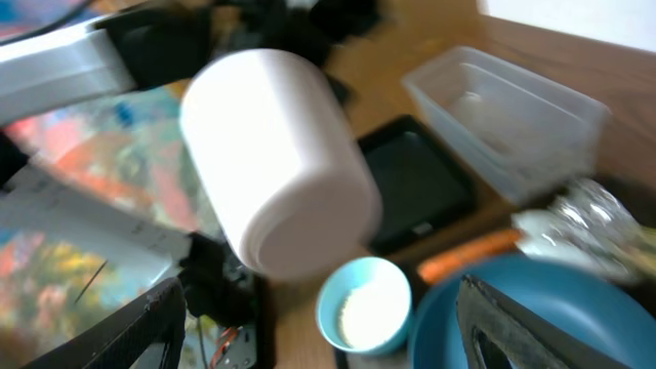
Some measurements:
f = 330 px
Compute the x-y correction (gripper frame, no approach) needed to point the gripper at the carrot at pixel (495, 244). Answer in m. Right 0.206 m, then down 0.164 m.
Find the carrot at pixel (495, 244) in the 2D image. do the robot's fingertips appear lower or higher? Lower.
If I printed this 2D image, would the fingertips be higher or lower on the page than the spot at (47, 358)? Higher.
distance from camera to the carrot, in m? Roughly 0.403 m.
